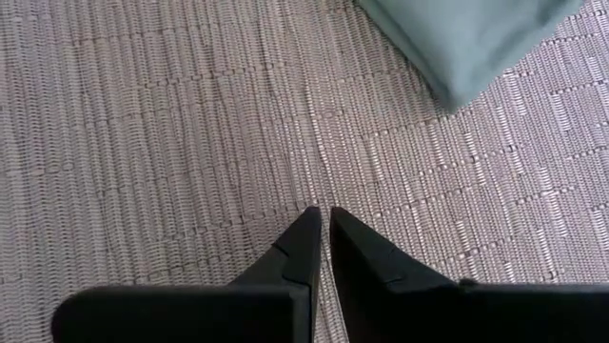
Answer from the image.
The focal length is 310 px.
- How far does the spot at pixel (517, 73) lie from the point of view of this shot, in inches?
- Close to 5.6 in.
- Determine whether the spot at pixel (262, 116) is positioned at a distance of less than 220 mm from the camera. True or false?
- True.
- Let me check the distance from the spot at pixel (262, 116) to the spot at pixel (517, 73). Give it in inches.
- About 4.8 in.
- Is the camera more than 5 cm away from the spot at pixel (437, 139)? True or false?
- True.
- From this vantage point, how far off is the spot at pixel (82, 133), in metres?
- Around 0.107 m.
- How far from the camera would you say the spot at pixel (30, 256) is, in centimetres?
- Around 9.6 cm.
